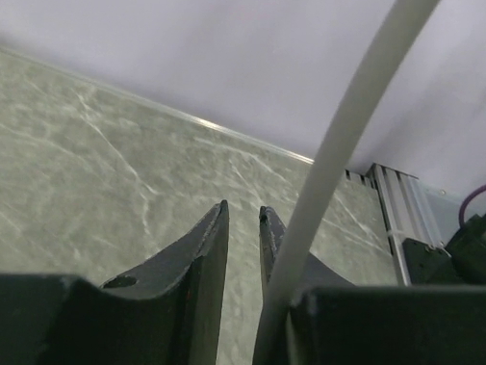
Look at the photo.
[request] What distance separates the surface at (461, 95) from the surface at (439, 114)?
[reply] about 45 mm
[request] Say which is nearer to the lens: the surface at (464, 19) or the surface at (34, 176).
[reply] the surface at (34, 176)
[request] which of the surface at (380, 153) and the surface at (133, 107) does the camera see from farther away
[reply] the surface at (380, 153)
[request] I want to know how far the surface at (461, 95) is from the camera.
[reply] about 588 mm
